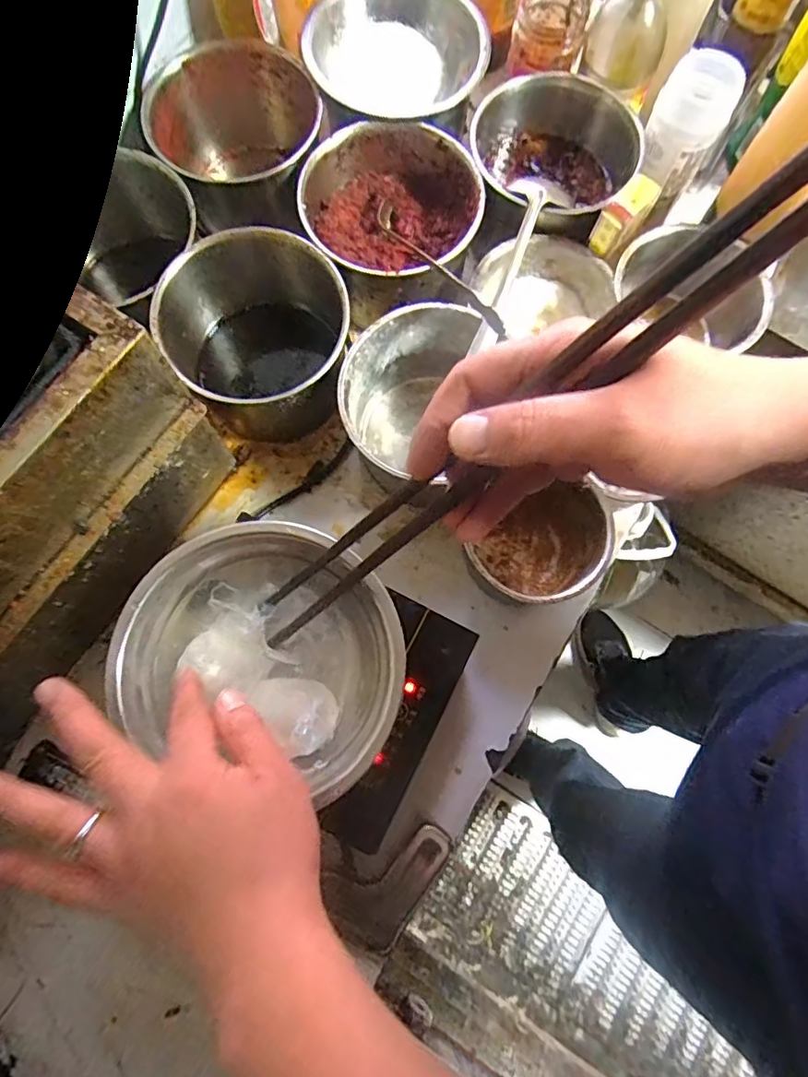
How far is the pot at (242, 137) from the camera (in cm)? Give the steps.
Opposite edges: (231, 41), (231, 229)
Real span ≈ 18.4 cm
Span in the image = 229 − 41 = 188 px
Focal length ≈ 550 px
Depth = focal length × real span ÷ span in the image = 550 × 18.4 ÷ 188 = 53.8 cm
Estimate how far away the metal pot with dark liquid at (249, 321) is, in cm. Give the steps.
Opposite edges: (252, 227), (252, 441)
Real span ≈ 19.3 cm
Span in the image = 441 − 227 = 214 px
Depth = focal length × real span ÷ span in the image = 550 × 19.3 ÷ 214 = 49.6 cm
